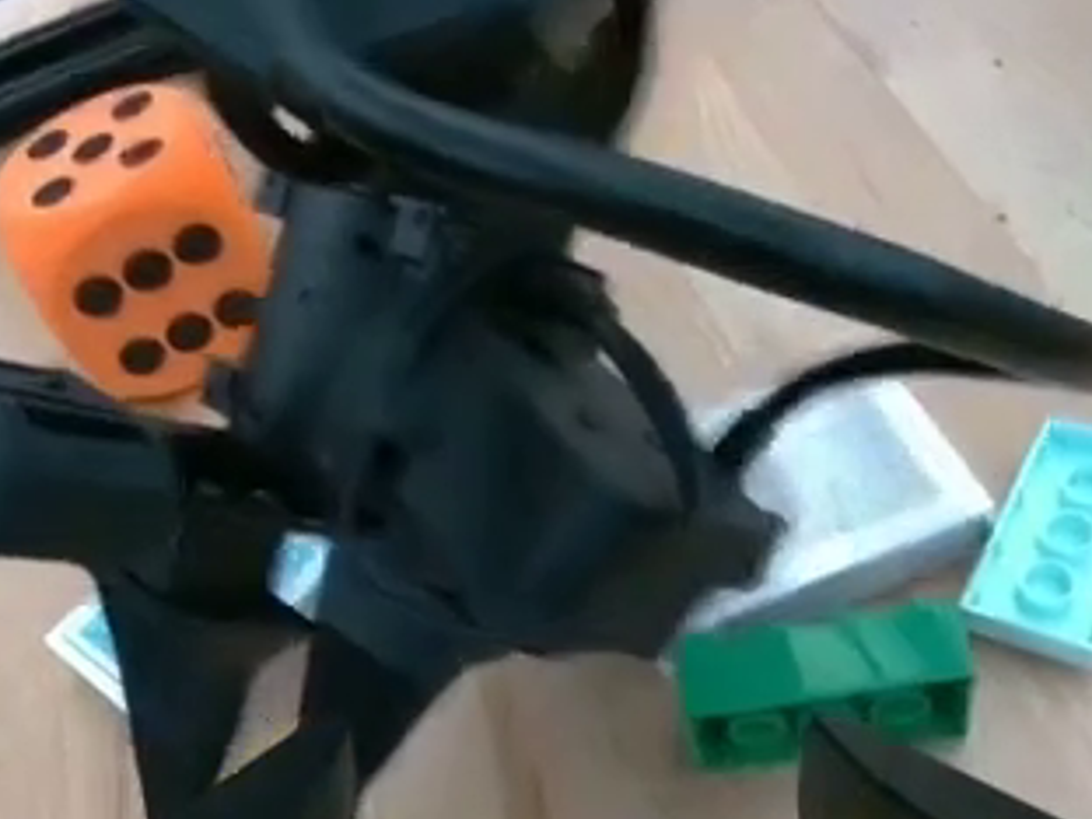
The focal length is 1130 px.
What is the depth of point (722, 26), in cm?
46.2
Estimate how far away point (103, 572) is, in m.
0.18
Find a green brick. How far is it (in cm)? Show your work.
Pixel: (876, 666)
Edge pixels: (684, 706), (972, 665)
Size in the image = sqrt((972 - 684)^2 + (706 - 665)^2) = 291 px
Real size ≈ 6.3 cm
Distance from the camera = focal length * real size / size in the image = 1130 * 6.3 / 291 = 24.5 cm
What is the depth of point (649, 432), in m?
0.20
